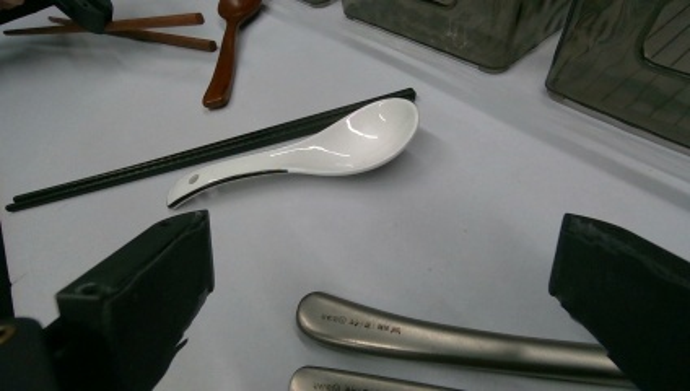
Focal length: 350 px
Measured from the camera, the surface at (394,79) is 0.222 m away.
From where the picture was taken, the surface at (104,160) is about 0.218 m away.
The depth of the surface at (204,241) is 0.078 m.
The surface at (554,210) sits 0.146 m from the camera.
Measured point to point, the surface at (104,160) and the surface at (61,214) are 0.041 m apart.
The estimated depth of the surface at (534,101) from the camera is 0.189 m.
In this image, the depth of the surface at (61,214) is roughly 0.194 m.
The image puts the surface at (262,123) at a depth of 0.216 m.
